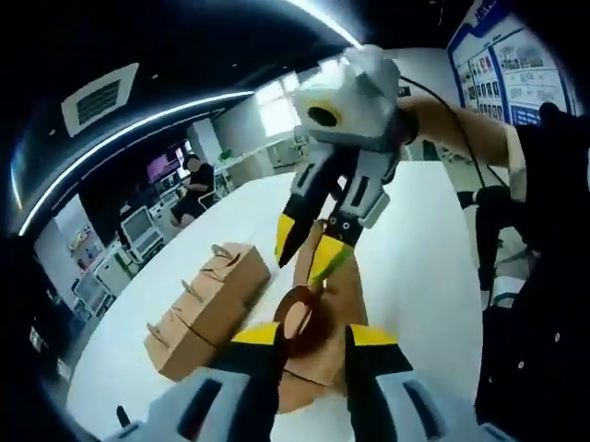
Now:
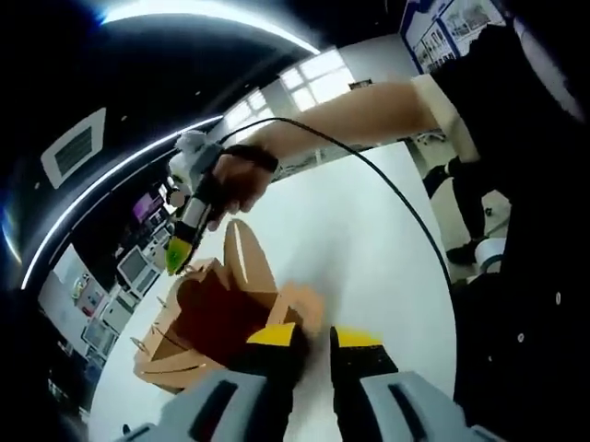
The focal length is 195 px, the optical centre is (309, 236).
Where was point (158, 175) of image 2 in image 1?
[176, 138]
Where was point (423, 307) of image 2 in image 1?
[460, 331]
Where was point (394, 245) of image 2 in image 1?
[438, 270]
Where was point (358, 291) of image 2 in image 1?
[406, 308]
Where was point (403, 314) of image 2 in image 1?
[443, 335]
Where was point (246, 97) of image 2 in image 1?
[281, 78]
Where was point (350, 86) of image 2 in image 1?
hidden
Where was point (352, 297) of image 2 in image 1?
[401, 313]
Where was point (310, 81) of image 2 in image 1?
hidden
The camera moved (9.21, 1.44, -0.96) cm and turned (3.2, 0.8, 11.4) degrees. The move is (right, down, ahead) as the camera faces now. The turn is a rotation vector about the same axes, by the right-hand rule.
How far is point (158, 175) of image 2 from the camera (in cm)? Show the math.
In image 1: (176, 138)
Lens distortion: too large to triangulate
Estimated depth ≈ 434.3 cm
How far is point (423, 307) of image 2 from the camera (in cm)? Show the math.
In image 1: (460, 331)
Lens distortion: too large to triangulate
Estimated depth ≈ 18.7 cm
